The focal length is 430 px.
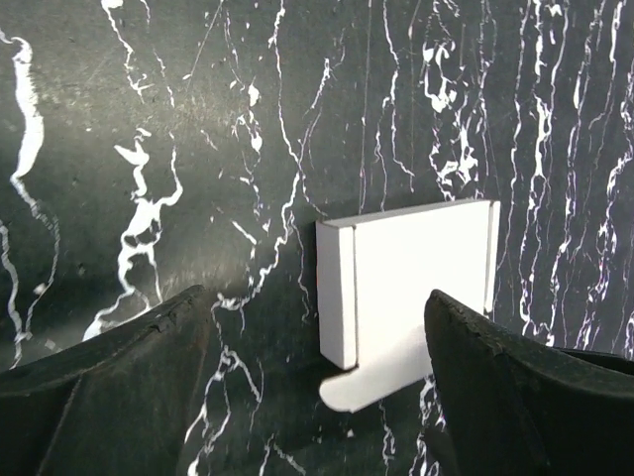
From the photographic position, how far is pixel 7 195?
15.8 cm

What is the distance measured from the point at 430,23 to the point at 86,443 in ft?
0.901

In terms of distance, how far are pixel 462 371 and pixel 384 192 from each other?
16.9 centimetres

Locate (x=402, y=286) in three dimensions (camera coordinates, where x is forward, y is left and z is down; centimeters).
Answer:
(24.7, -5.0, 2.8)

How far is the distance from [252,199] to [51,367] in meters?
0.143

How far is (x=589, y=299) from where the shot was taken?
1.518 ft

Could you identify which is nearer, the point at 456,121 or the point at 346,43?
the point at 346,43

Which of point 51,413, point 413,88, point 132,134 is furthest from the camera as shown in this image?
point 413,88

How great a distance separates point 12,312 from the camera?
16.4 cm

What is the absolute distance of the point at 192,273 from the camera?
7.98 inches

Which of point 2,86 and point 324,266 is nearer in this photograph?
point 2,86

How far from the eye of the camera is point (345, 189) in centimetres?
24.5

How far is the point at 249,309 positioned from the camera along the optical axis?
0.732ft

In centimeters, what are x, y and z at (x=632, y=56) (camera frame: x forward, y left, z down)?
(42.2, -31.7, -18.3)

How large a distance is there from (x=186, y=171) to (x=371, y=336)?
0.434 ft

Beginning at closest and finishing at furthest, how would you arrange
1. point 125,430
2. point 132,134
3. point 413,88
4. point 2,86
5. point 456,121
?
point 125,430
point 2,86
point 132,134
point 413,88
point 456,121

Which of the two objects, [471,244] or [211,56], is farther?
[471,244]

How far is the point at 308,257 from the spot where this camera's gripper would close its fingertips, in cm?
9.0

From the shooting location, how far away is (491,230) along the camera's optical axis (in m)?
0.289

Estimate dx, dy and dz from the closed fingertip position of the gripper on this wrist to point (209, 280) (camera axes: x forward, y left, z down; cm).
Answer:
(5.9, 5.1, 0.1)

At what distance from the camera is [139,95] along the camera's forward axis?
0.177 meters

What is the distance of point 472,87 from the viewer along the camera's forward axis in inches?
11.53

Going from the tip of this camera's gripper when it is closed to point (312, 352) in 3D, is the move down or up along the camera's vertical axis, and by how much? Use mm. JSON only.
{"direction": "down", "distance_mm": 48}

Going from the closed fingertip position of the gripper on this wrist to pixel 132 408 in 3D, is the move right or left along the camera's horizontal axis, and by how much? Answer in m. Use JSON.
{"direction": "left", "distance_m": 0.037}

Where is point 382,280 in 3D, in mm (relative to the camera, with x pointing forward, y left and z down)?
(238, -37, 23)

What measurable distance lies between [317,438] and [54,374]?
0.733ft

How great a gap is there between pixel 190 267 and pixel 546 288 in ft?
1.124
